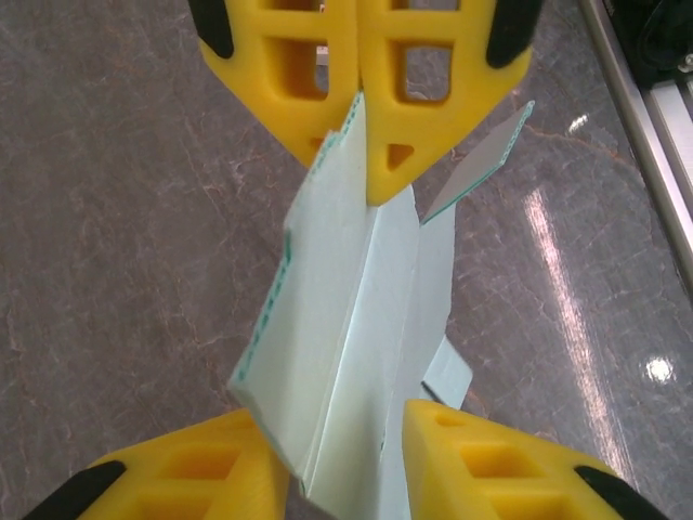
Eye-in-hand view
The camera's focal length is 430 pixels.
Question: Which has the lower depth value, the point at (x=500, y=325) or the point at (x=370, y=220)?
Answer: The point at (x=370, y=220).

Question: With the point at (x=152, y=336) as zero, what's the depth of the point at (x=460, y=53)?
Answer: -0.297 m.

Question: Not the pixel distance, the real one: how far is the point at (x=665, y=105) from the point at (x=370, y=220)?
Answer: 0.387 m.

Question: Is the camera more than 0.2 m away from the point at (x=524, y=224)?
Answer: Yep.

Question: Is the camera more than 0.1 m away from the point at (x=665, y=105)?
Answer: Yep.

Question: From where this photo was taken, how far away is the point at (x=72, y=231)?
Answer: 0.390 m.

